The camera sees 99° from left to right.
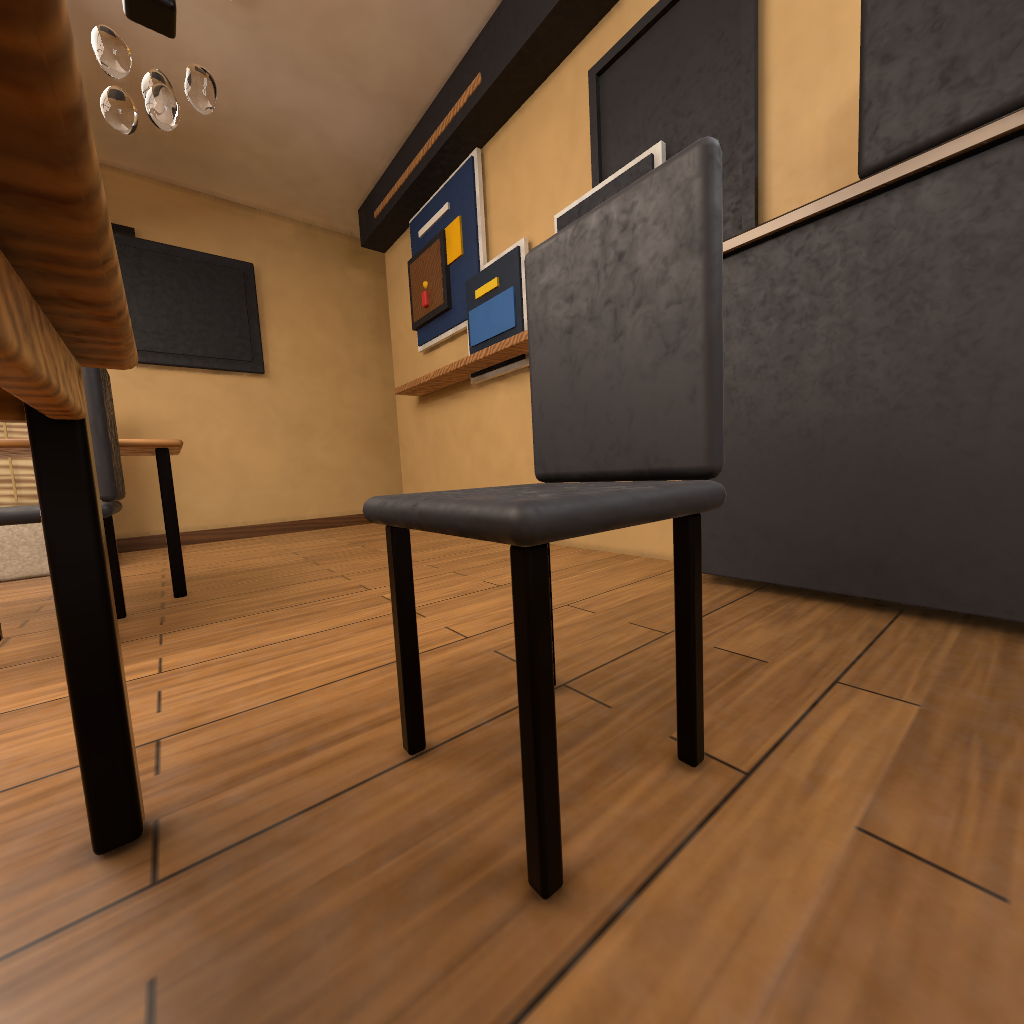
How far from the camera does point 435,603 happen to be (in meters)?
1.745

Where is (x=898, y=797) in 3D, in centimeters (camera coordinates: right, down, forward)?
(57.2, 42.3, 64.3)

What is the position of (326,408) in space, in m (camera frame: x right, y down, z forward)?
(-2.015, -1.124, 4.718)

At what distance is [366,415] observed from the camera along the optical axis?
4992 millimetres

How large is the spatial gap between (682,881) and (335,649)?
108.9cm

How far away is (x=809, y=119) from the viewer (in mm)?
1641

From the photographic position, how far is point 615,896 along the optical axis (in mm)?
518

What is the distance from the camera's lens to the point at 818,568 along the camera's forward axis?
4.793 feet

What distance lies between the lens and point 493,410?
10.998ft

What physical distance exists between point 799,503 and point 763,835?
47.11 inches

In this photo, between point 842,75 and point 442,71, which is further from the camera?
point 442,71

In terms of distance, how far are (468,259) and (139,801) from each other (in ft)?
11.587

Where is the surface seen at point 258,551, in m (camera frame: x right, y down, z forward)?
(-1.963, 0.306, 3.364)

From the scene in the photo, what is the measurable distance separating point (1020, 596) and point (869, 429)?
21.88 inches

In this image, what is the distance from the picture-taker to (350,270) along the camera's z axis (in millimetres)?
4818

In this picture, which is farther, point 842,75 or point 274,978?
point 842,75

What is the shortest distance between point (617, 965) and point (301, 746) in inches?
25.77

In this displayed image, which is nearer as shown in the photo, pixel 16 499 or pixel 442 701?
pixel 442 701

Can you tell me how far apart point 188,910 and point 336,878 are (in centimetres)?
17.1

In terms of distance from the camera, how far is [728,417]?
5.385 feet

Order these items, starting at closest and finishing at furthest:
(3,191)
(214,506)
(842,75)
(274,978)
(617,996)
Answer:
(3,191)
(617,996)
(274,978)
(842,75)
(214,506)

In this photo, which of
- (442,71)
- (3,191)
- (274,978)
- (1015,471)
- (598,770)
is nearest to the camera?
(3,191)

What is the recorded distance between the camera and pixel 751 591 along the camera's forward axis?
1.680 metres
